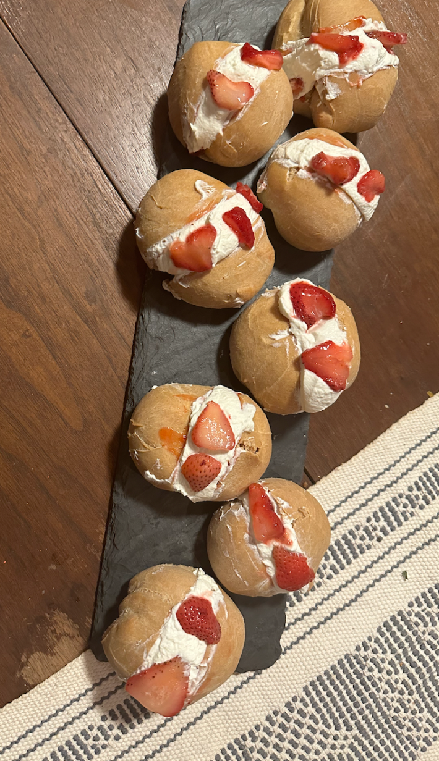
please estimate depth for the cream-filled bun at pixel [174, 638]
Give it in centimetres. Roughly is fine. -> roughly 43 centimetres
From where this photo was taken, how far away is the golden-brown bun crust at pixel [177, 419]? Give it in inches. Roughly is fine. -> roughly 17 inches
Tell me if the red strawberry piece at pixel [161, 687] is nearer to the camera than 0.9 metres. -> yep
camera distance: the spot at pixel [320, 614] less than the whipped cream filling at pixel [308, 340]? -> nope
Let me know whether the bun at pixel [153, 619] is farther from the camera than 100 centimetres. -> nope
